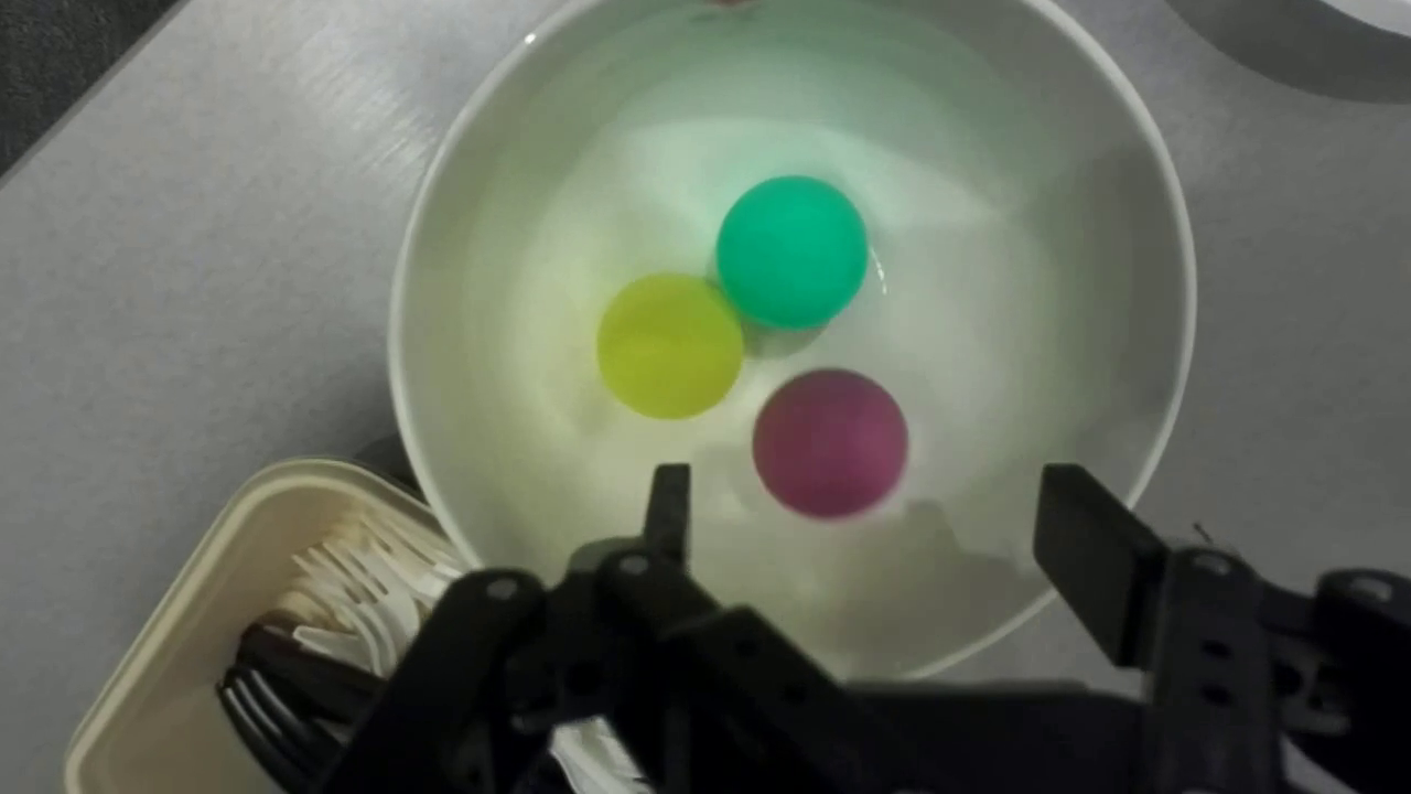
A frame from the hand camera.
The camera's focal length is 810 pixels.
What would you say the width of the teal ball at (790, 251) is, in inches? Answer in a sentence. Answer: The width across the teal ball at (790, 251) works out to 1.6 inches.
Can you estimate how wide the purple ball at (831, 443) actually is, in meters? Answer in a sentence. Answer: The true width of the purple ball at (831, 443) is 0.045 meters.
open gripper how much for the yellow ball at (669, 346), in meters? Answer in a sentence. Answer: The span of the yellow ball at (669, 346) from edge to edge is 0.040 meters.
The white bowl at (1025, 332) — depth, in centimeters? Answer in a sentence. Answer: The camera is separated from the white bowl at (1025, 332) by 21.8 centimeters.
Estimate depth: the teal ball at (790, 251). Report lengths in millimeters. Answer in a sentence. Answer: In this image, the depth of the teal ball at (790, 251) is roughly 203 millimeters.
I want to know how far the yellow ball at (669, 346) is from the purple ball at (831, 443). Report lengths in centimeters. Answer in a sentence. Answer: Measured in 3D, the distance from the yellow ball at (669, 346) to the purple ball at (831, 443) is 5.5 centimeters.
